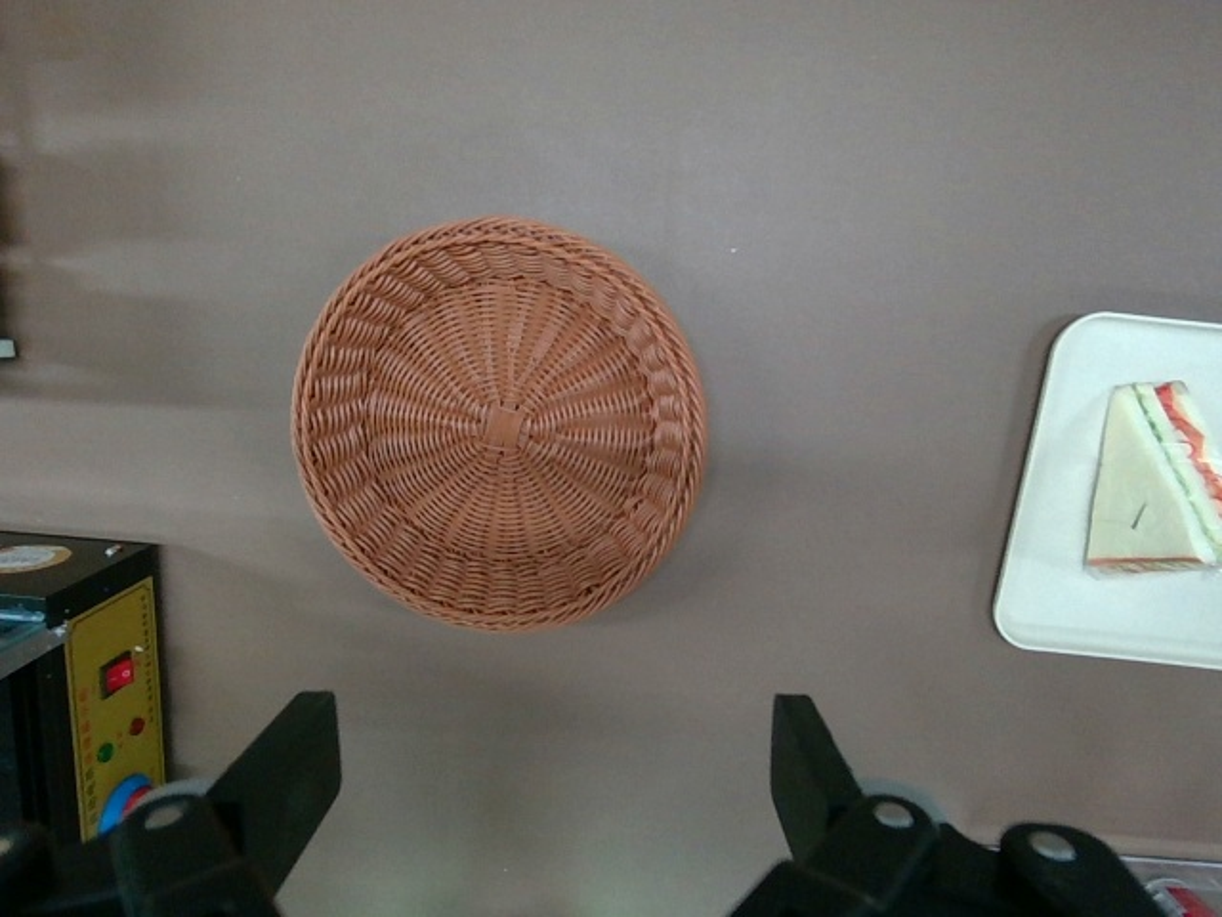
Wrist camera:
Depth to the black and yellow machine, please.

Close to 52.9 cm.

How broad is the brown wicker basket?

28.9 cm wide.

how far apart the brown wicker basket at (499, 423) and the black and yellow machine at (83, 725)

They're about 36.8 cm apart.

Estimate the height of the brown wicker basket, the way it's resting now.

Its top is 5.7 cm up.

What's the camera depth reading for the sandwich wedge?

The camera is 52.9 cm from the sandwich wedge.

